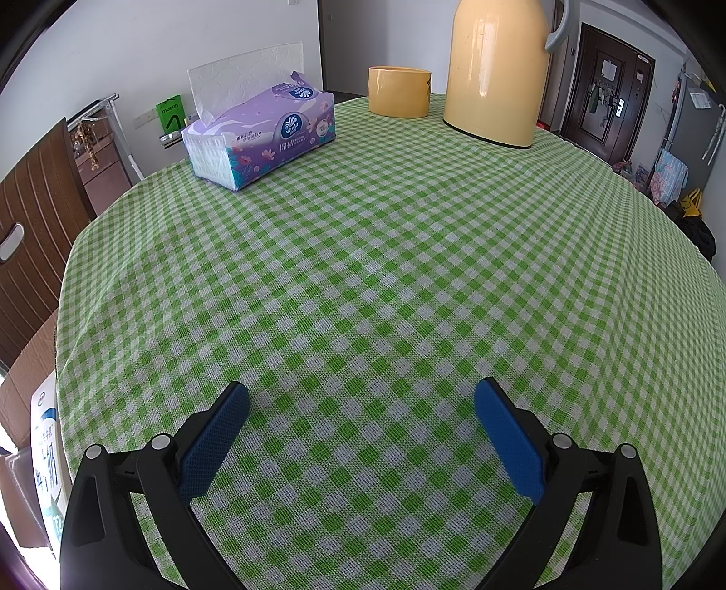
Query: More than 6in between the camera and pixel (432,416)? Return a boolean.
Result: False
Query: From where this photo was taken, how far away is pixel (472,487) in inches?
Result: 3.5in.
Query: How far from pixel (472,487) is pixel (432,416) in inches?
Result: 1.4in.
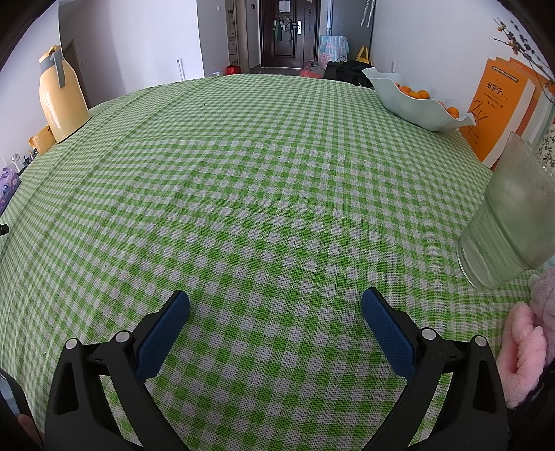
Query: More than 2in between the camera and pixel (135,273)? Return a boolean.
Result: True
Query: From where this photo was taken, how far away is pixel (316,161) in inches?
Result: 7.6in.
Query: How far from pixel (332,168) is pixel (347,173) in inches?
Result: 0.6in.
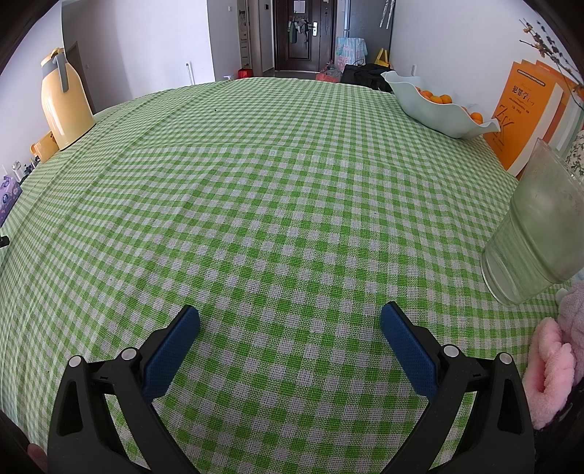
Query: More than 7in between the camera and pixel (114,128)? Return a boolean.
Result: True
Query: From where this photo was taken, how far away is pixel (169,156) in inches?
Result: 8.6in.
Query: How far from pixel (181,395) is pixel (199,409) in inches?
Result: 0.5in.
